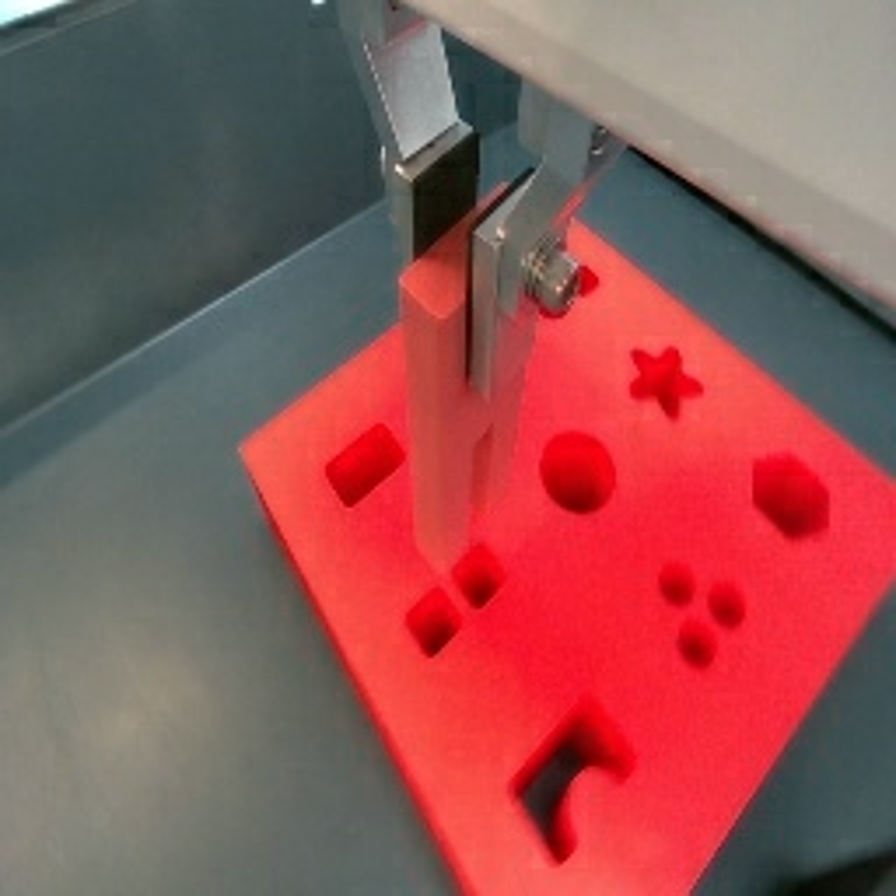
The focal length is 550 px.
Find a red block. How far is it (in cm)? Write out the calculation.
Location: (677, 561)
Edges: (369, 708), (839, 438)
Apparent size = sqrt((839 - 369)^2 + (708 - 438)^2) = 542 px
True size ≈ 23.6 cm
Distance from the camera = focal length * true size / apparent size = 550 * 23.6 / 542 = 23.9 cm
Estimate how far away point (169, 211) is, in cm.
35.9
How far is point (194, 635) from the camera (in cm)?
27.8
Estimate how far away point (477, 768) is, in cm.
19.9
